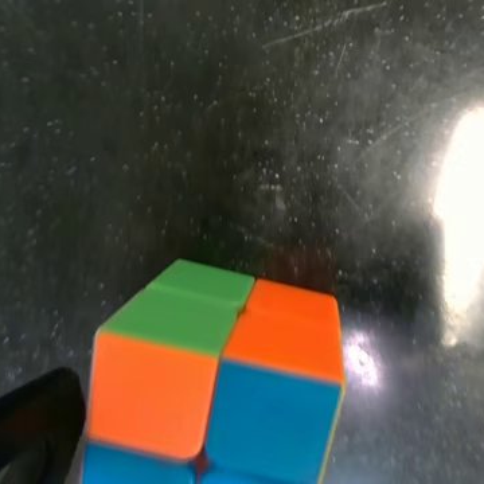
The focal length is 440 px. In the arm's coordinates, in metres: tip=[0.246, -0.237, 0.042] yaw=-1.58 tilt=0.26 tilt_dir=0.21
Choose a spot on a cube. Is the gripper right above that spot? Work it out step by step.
Cube: at (223, 377)
Where the gripper would land: (293, 381)
Offset right in the picture ≈ -0.013 m
Offset up in the picture ≈ 0.007 m
Picture right, in the arm's axes = (cos(yaw), sin(yaw)) = (cos(-1.58), sin(-1.58)) = (-0.009, -1.000)
Picture up, in the arm's axes = (-sin(yaw), cos(yaw)) = (1.000, -0.009)
Move = offset right × picture right + offset up × picture up = -0.013 × (-0.009, -1.000) + 0.007 × (1.000, -0.009) = (0.007, 0.013) m
Goal = tip + move = (0.246, -0.237) + (0.007, 0.013) = (0.253, -0.224) m
Length of the move = √(0.007² + 0.013²) = 0.015 m
Lined up (within 0.02 m)? 0.015 < 0.02, so yes
